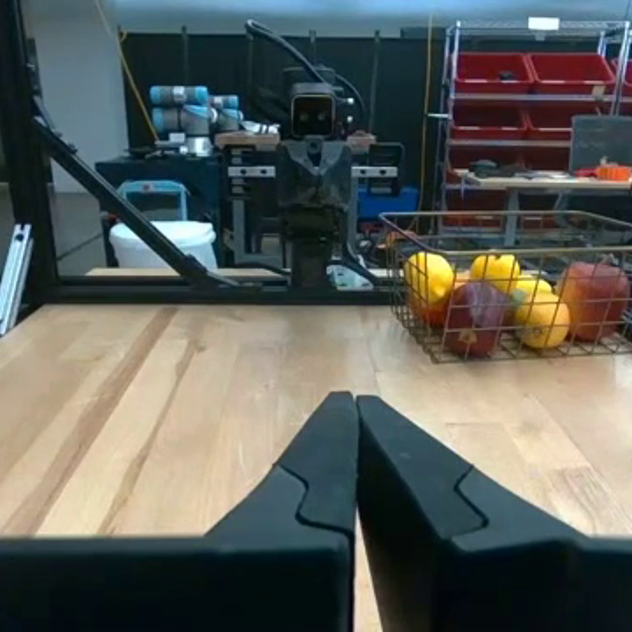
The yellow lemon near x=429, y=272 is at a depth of 25.0 inches.
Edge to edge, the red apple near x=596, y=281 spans 2.6 inches.
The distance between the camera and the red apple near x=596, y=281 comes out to 24.2 inches.
